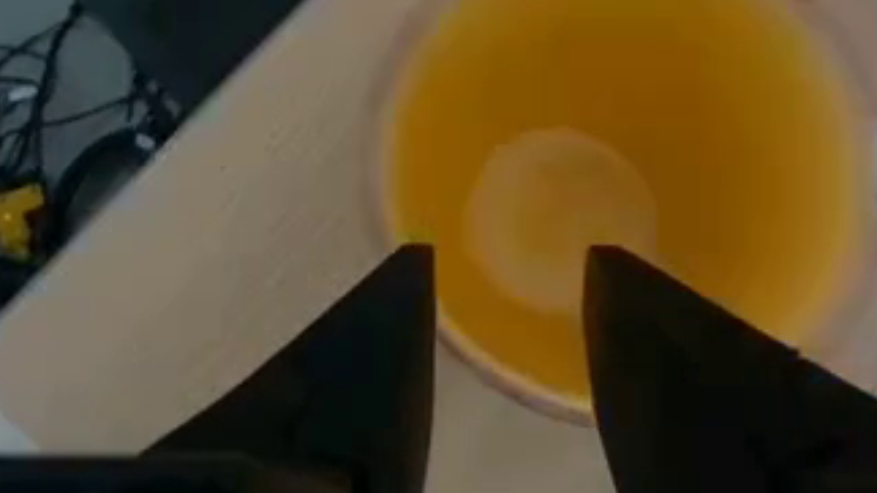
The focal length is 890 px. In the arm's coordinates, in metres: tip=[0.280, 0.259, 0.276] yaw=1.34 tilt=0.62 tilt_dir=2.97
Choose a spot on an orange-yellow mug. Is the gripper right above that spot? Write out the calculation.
Orange-yellow mug: at (622, 110)
Spot straight below the gripper: (517, 321)
Error right in the picture ≈ 0.024 m
Error up in the picture ≈ 0.044 m
Picture right, in the arm's axes = (cos(yaw), sin(yaw)) = (cos(1.34), sin(1.34)) = (0.229, 0.973)
Picture up, in the arm's axes = (-sin(yaw), cos(yaw)) = (-0.973, 0.229)
Move = error right · picture right + error up · picture up = 0.024 · (0.229, 0.973) + 0.044 · (-0.973, 0.229) = (-0.037, 0.033) m
Goal = tip + move = (0.280, 0.259) + (-0.037, 0.033) = (0.243, 0.292) m
Distance to move = √((-0.037)² + 0.033²) = 0.050 m
Lined up (within 0.02 m)? 0.050 ≥ 0.02, so no
